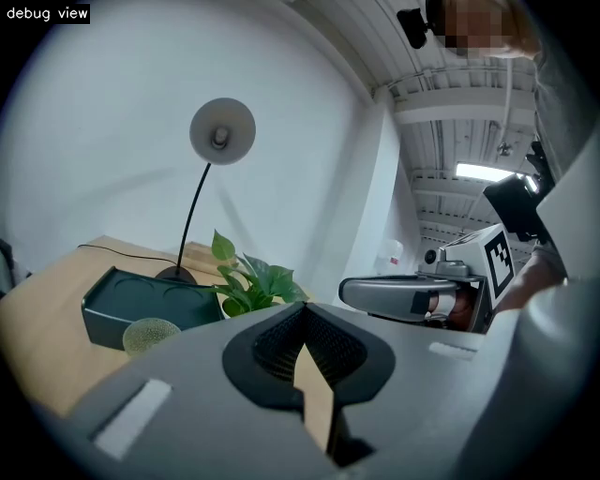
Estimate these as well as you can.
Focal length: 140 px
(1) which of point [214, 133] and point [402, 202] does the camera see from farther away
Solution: Point [402, 202]
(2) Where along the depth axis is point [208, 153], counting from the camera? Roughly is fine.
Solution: 0.27 m
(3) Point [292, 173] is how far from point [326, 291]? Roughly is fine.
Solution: 0.85 m
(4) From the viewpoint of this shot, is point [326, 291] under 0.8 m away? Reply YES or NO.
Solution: NO
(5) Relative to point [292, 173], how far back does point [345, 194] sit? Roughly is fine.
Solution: 0.28 m
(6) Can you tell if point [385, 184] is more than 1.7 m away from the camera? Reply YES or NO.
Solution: NO
